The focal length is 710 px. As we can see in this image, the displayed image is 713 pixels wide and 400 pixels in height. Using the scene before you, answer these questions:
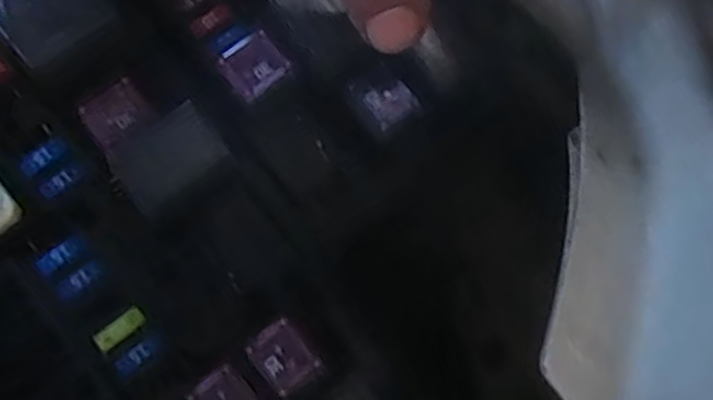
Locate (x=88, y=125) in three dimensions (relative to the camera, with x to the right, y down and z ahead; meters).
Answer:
(-0.061, -0.017, 0.162)

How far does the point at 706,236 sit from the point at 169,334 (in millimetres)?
110

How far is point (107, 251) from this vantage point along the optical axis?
0.160 meters

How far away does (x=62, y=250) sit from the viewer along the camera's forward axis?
0.158 m

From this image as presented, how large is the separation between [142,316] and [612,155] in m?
0.108

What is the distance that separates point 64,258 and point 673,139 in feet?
0.435

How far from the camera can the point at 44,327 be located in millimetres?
155

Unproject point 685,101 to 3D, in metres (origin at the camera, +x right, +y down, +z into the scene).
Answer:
(0.067, -0.020, 0.145)

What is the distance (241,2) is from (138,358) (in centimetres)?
9.0

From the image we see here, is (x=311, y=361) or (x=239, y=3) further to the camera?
(x=239, y=3)

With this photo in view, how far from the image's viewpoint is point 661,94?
0.152 metres

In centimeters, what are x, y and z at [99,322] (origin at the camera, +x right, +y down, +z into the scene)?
(-5.7, 2.7, 15.7)

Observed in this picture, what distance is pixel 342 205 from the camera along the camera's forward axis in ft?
0.577

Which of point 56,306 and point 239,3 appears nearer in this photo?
point 56,306

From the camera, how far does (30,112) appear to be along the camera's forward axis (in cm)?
16.7

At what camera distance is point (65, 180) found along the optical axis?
0.530 feet

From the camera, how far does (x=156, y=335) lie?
15.8cm

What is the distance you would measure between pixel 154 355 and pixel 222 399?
0.059 feet

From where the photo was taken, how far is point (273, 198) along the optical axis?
170 millimetres
